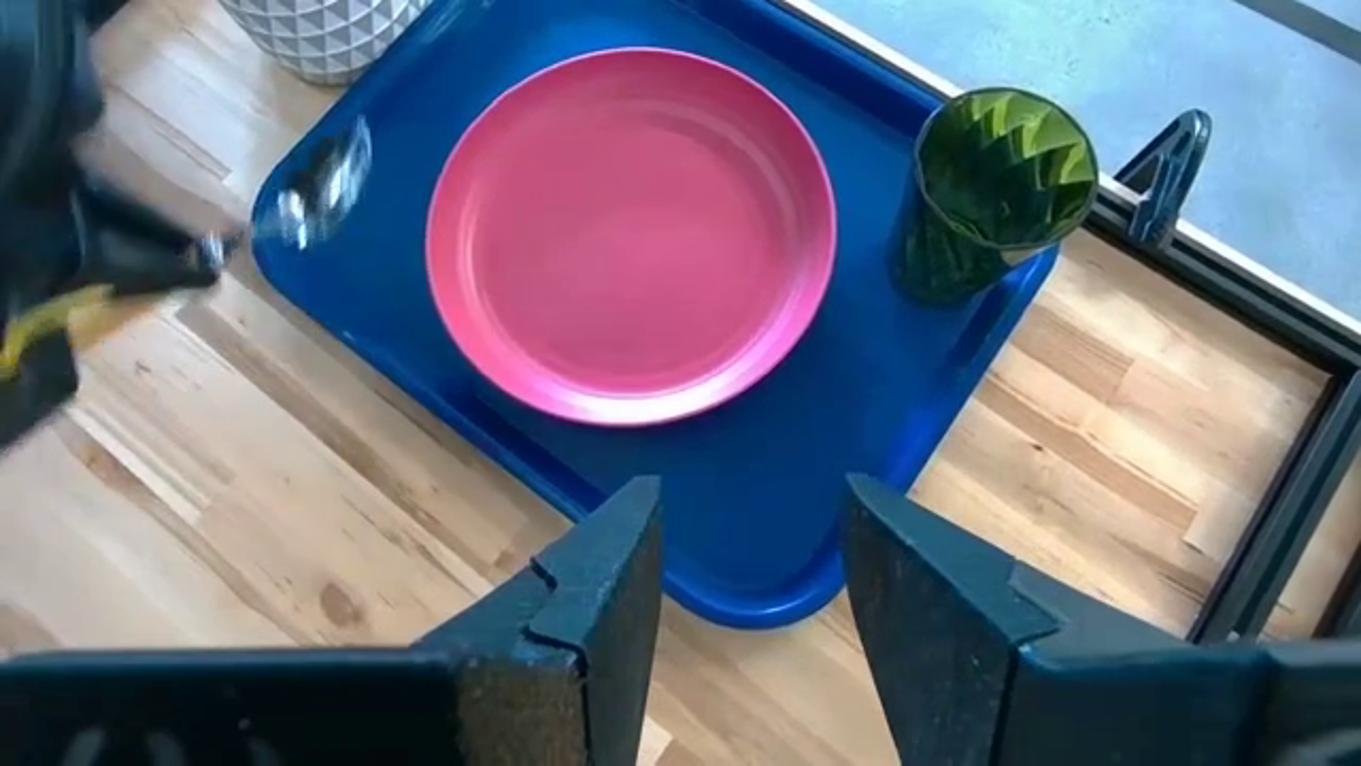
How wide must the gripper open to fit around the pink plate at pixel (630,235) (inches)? 9.8 in or so.
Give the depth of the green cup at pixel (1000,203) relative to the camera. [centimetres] Its depth is about 40.8 cm.
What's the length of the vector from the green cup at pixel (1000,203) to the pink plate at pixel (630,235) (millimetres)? The distance is about 228 mm.
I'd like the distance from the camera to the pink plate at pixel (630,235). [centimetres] The camera is 45.3 cm from the pink plate at pixel (630,235).
